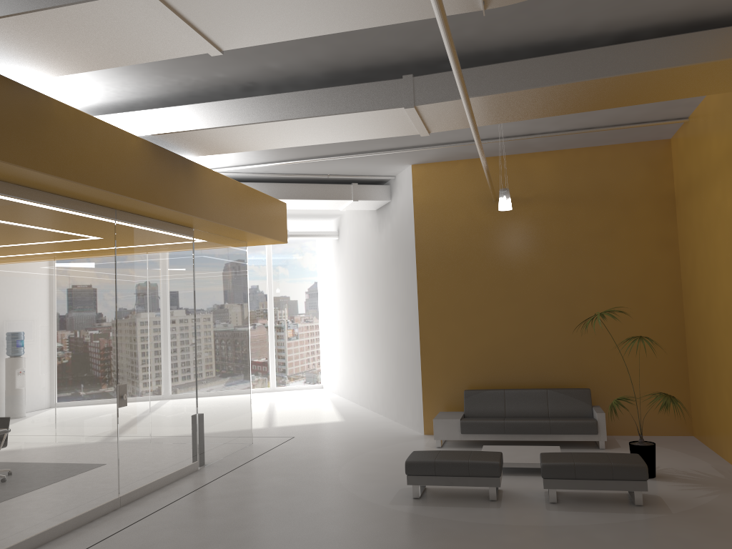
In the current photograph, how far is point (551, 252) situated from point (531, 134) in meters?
1.99

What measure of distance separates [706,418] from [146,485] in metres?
7.33

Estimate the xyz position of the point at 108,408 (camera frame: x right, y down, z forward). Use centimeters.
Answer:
(-277, 144, 682)

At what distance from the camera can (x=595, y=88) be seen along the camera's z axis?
6080 millimetres

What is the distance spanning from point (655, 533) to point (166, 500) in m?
5.02

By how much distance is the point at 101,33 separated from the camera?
4.65m

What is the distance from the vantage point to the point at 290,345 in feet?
59.0

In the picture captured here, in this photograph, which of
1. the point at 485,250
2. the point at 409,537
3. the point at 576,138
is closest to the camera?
the point at 409,537

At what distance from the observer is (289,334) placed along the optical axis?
59.1ft

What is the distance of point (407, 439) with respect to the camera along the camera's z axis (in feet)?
33.1

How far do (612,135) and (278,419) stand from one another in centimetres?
801

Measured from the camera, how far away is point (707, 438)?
8.67 metres

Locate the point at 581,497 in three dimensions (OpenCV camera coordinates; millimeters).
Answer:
(2232, 2313, 6564)

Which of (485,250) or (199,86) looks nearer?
(199,86)

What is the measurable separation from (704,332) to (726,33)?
14.2 feet

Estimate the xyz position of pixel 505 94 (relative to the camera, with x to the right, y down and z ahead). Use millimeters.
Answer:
(1333, -1730, 6076)

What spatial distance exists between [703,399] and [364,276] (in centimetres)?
696

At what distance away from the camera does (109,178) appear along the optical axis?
6.26m

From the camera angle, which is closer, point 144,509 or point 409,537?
point 409,537

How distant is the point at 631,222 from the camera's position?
980 centimetres

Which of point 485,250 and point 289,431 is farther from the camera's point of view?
point 289,431

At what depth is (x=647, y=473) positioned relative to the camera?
6.16m

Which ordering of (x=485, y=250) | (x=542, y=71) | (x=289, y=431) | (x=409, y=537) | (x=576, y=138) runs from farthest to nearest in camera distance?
1. (x=289, y=431)
2. (x=485, y=250)
3. (x=576, y=138)
4. (x=542, y=71)
5. (x=409, y=537)
